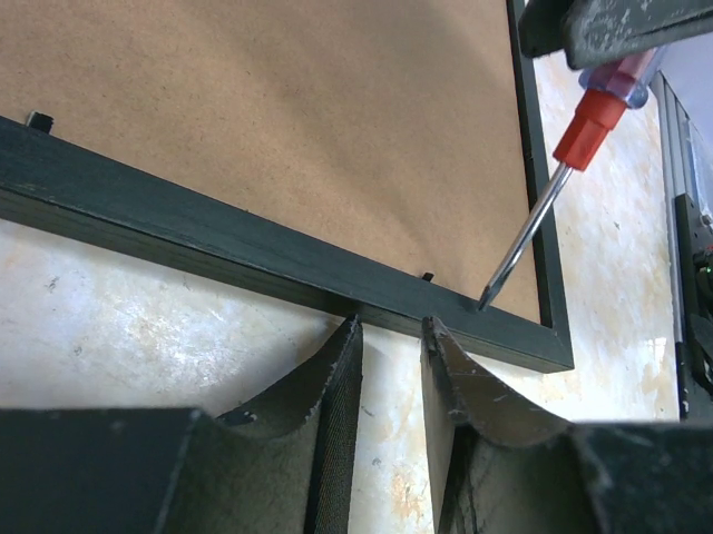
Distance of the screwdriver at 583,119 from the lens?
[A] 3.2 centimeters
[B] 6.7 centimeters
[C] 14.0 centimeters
C
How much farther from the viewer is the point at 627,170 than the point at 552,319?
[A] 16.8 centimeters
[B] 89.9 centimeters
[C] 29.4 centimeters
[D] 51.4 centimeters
A
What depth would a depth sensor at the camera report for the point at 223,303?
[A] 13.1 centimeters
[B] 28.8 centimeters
A
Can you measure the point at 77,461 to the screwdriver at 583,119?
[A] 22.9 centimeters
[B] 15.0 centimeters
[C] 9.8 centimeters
B
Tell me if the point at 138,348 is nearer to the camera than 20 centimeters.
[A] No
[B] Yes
B
